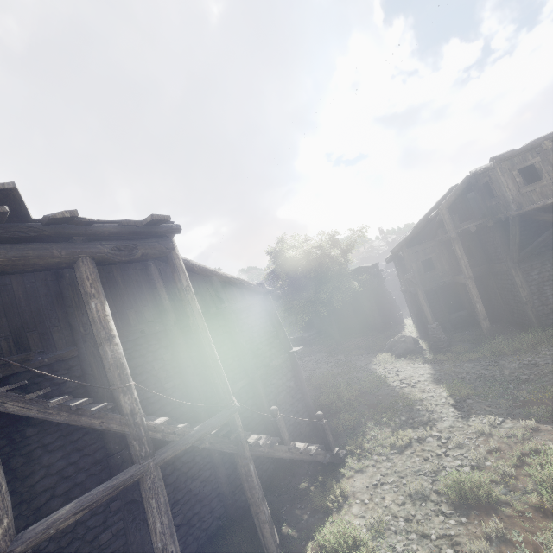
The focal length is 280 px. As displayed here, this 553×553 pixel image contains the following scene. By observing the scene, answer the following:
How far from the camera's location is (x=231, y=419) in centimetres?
752

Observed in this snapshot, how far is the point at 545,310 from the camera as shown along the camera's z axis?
15172 mm

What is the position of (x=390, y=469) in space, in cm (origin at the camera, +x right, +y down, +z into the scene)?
(361, 613, 877)

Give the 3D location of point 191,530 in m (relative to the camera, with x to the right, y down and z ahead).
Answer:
(-2.46, 7.34, 8.00)

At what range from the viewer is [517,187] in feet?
45.8

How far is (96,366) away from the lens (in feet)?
24.9

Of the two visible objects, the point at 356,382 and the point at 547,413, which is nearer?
the point at 547,413

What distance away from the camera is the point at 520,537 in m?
5.64

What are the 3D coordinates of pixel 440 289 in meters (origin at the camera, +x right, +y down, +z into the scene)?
(12.48, 1.02, 21.08)

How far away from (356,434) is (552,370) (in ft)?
28.0

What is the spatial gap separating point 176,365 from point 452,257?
18.6m

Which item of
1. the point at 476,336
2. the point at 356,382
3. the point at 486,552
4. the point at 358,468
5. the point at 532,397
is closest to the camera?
the point at 486,552

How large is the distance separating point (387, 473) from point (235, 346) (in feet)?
21.5

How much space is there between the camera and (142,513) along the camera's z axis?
23.9 feet

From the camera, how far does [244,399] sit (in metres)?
10.4

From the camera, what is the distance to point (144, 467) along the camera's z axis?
229 inches

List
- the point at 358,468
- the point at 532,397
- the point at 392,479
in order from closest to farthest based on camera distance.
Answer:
the point at 392,479 → the point at 358,468 → the point at 532,397

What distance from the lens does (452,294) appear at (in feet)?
75.9

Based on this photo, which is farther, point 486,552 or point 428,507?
point 428,507

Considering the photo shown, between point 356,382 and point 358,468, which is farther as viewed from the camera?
point 356,382

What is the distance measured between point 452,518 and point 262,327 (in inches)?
324

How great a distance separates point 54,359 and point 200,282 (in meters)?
5.03

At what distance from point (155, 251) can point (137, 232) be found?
2.07 ft
